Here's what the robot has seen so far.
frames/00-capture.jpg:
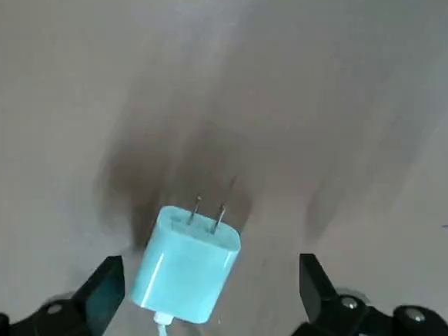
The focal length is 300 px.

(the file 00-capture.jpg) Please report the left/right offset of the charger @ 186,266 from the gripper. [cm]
1.2 centimetres to the left
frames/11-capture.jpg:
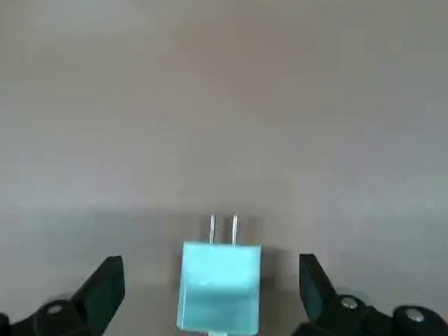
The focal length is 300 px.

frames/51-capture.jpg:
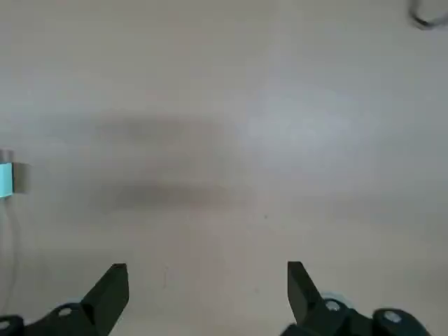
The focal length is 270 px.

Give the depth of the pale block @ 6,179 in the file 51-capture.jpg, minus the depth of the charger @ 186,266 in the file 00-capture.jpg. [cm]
20.4 centimetres
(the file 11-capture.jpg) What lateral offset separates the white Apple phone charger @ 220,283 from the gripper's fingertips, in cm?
0.3 centimetres to the right
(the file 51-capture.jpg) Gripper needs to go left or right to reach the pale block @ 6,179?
Left
